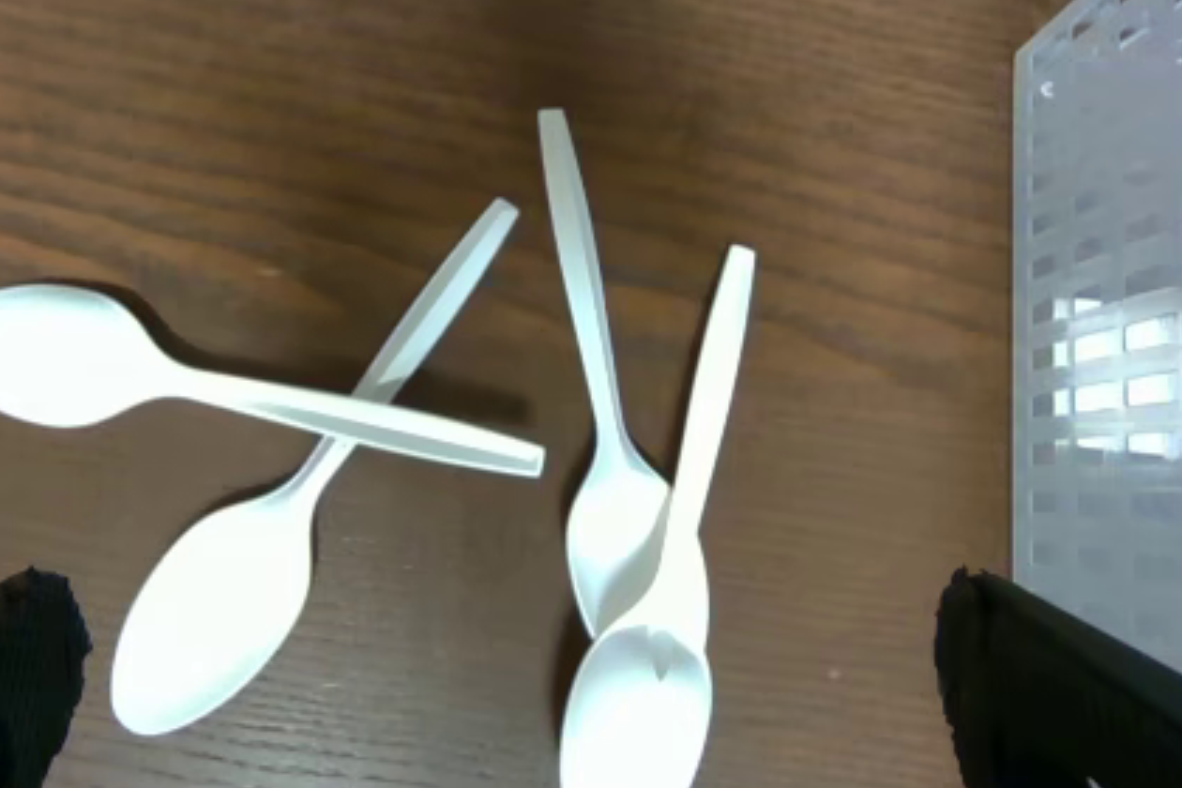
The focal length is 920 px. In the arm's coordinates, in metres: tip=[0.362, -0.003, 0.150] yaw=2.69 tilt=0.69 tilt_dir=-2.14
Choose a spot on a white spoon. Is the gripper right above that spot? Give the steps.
White spoon: pixel (220, 598)
Spot straight below the gripper: (437, 553)
Error right in the image ≈ -0.056 m
Error up in the image ≈ -0.011 m
Image right, in the arm's axes = (cos(yaw), sin(yaw)) = (cos(2.69), sin(2.69)) = (-0.900, 0.436)
Image up, in the arm's axes = (-sin(yaw), cos(yaw)) = (-0.436, -0.900)
Move = error right × image right + error up × image up = -0.056 × (-0.900, 0.436) + (-0.011) × (-0.436, -0.900) = (0.055, -0.015) m
New position = tip + move = (0.362, -0.003) + (0.055, -0.015) = (0.417, -0.018) m
Length of the move = √(0.055² + (-0.015)²) = 0.057 m
Lined up (within 0.02 m)? 0.057 ≥ 0.02, so no
